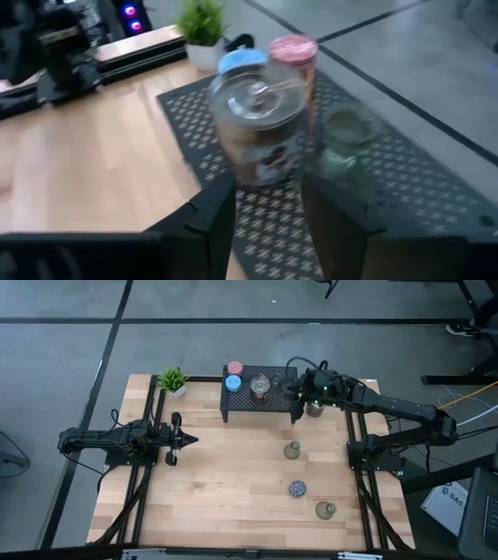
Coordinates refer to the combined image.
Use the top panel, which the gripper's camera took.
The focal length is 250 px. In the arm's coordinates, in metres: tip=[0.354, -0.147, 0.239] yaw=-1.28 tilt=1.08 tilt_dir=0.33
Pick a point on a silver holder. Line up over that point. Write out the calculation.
Silver holder: pixel (258, 116)
Spot straight below the gripper: (271, 262)
Gap right in the image ≈ -0.005 m
Gap up in the image ≈ 0.073 m
Image right, in the arm's axes = (cos(yaw), sin(yaw)) = (cos(-1.28), sin(-1.28)) = (0.287, -0.958)
Image up, in the arm's axes = (-sin(yaw), cos(yaw)) = (0.958, 0.287)
Move = gap right × image right + gap up × image up = -0.005 × (0.287, -0.958) + 0.073 × (0.958, 0.287) = (0.068, 0.026) m
New position = tip + move = (0.354, -0.147) + (0.068, 0.026) = (0.422, -0.121) m
Length of the move = √(0.068² + 0.026²) = 0.073 m
Lined up already (within 0.02 m)? 0.073 ≥ 0.02, so no
